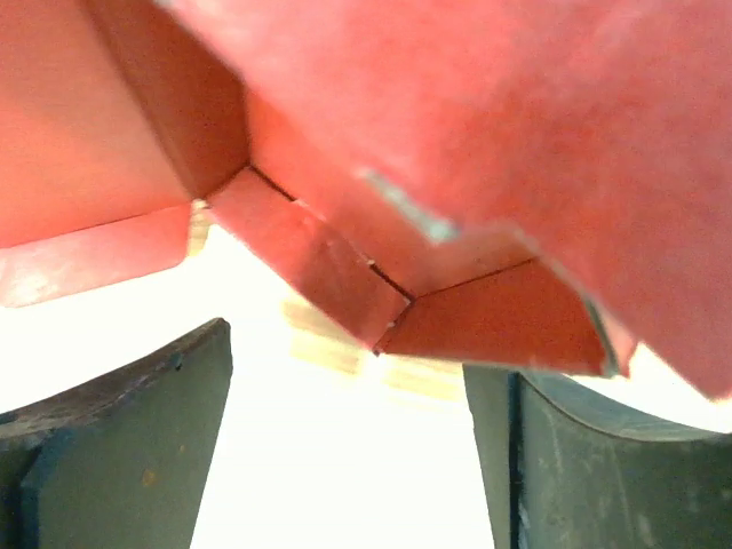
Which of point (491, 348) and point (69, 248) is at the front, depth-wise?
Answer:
point (491, 348)
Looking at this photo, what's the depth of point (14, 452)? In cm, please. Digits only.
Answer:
5.9
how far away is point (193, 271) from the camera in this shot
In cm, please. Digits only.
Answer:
18.0
